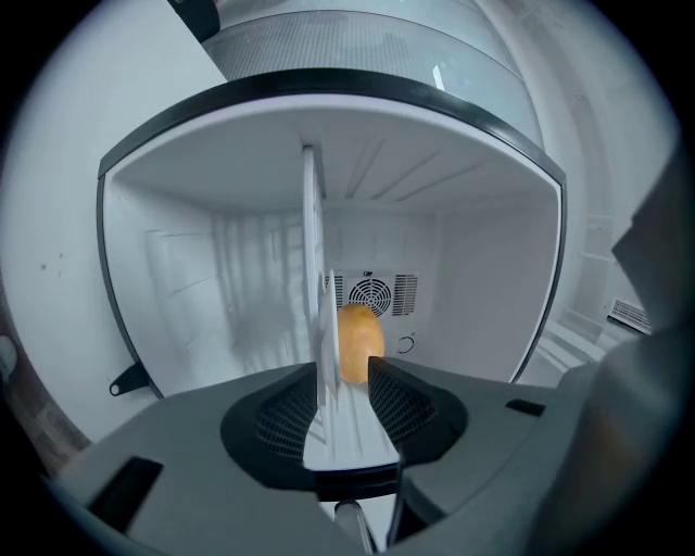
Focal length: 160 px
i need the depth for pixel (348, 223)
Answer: around 0.266 m
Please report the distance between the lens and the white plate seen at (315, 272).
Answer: around 0.123 m
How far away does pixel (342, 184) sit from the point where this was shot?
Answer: around 0.159 m
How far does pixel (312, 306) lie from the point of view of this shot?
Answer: around 0.120 m
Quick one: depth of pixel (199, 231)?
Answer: around 0.164 m
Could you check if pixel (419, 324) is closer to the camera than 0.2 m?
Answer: no
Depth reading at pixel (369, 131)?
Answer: around 0.072 m
